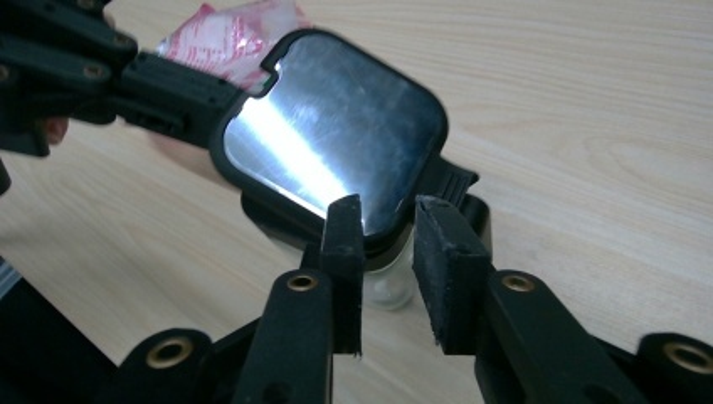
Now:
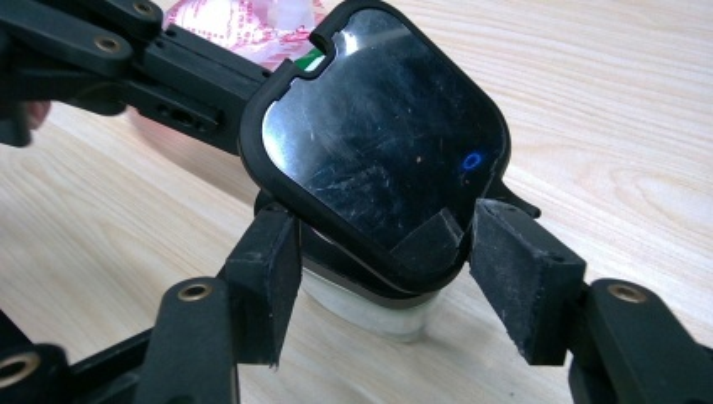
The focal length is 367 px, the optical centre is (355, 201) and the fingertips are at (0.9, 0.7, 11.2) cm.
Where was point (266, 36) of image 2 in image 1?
[258, 47]
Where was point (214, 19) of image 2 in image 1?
[212, 37]
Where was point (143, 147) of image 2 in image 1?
[160, 157]
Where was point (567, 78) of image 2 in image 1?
[543, 55]
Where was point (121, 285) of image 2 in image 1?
[148, 278]
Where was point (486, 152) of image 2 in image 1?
[422, 131]
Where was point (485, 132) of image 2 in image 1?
[420, 115]
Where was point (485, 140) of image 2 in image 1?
[420, 122]
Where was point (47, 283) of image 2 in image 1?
[87, 280]
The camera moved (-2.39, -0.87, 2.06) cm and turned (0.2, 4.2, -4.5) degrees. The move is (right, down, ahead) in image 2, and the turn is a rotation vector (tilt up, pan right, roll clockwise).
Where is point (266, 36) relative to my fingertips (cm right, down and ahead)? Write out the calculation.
Same point in image 1: (258, 47)
Lens distortion: small
Corrected for the turn = (258, 47) rotated by (-0.2, -4.2, 4.5) degrees = (242, 37)
Shift in x = 242 - 266 = -24 px
Pixels from centre = 242 - 355 = -113 px
Depth = (focal length * move right - pixels from centre * move ahead) / shift = (367 * (-2.39) - (-113) * 2.06) / (-24) = (-877.13 - (-232.78)) / (-24) = -644.35 / (-24) = 26.8 cm
Right of the camera ≈ -6.6 cm
Down from the camera ≈ -12.2 cm
Offset = (right, down, depth) - fingertips = (-6.6, -12.2, 26.8) - (0.9, 0.7, 11.2) = (-7.5, -12.9, 15.6) cm
If I closed now, would that point be between the fingertips? no
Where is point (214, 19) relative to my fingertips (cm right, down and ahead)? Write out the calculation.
Same point in image 1: (212, 37)
Lens distortion: small
Corrected for the turn = (212, 37) rotated by (-0.2, -4.2, 4.5) degrees = (194, 21)
Shift in x = 194 - 214 = -20 px
Pixels from centre = 194 - 355 = -161 px
Depth = (focal length * move right - pixels from centre * move ahead) / shift = (367 * (-2.39) - (-161) * 2.06) / (-20) = (-877.13 - (-331.66)) / (-20) = -545.47 / (-20) = 27.3 cm
Right of the camera ≈ -10.6 cm
Down from the camera ≈ -13.6 cm
Offset = (right, down, depth) - fingertips = (-10.6, -13.6, 27.3) - (0.9, 0.7, 11.2) = (-11.5, -14.3, 16.1) cm
If I closed now, would that point be between the fingertips? no
